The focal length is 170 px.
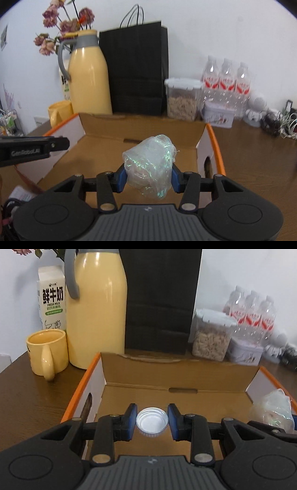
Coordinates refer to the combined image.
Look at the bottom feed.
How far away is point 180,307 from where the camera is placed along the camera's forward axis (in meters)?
0.430

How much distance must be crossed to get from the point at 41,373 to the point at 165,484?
14.54 inches

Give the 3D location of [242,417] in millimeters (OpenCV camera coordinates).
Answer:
(175, 92, 281)

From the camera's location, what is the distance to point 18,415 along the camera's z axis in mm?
230

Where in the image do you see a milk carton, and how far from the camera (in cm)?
(52, 300), 38.0 cm

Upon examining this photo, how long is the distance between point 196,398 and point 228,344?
0.223 metres

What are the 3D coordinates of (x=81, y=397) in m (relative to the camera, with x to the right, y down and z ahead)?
(-0.082, 0.034, 0.200)

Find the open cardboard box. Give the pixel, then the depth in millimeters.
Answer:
(177, 377), 330 millimeters

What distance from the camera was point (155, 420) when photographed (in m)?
0.134

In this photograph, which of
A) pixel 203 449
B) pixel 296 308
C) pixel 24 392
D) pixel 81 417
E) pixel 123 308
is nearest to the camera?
pixel 203 449

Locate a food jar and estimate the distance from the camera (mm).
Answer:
(212, 335), 442 mm

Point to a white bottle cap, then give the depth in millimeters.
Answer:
[152, 420], 134 millimeters

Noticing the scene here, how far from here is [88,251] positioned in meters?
0.265

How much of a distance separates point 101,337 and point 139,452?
235 mm

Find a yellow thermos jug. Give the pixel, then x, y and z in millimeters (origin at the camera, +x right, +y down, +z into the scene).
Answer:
[98, 303], at (-97, -127, 308)

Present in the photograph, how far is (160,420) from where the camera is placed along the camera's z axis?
0.439 feet

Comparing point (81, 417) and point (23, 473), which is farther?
point (81, 417)

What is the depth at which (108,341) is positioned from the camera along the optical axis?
359 millimetres

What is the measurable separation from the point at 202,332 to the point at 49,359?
0.378 metres

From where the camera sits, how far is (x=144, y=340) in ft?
1.585

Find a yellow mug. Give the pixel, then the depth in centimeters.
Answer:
(47, 354), 28.7 centimeters

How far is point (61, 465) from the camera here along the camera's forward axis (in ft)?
0.169

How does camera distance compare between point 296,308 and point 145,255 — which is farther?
point 296,308
